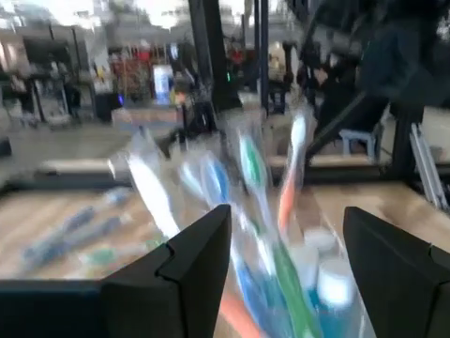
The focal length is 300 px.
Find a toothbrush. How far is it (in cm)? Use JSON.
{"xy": [299, 125], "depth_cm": 30.1}
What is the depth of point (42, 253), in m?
0.364
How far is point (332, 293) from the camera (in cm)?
18.1
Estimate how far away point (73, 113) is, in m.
4.325
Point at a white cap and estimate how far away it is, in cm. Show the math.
Position in the image: (337, 286)
Opposite edges: (335, 307), (339, 258)
Size in pixels = √((339 - 335)² + (307 - 258)²) = 49 px
True size ≈ 2.9 cm
Depth = focal length · true size / size in pixels = 300 · 2.9 / 49 = 17.8 cm
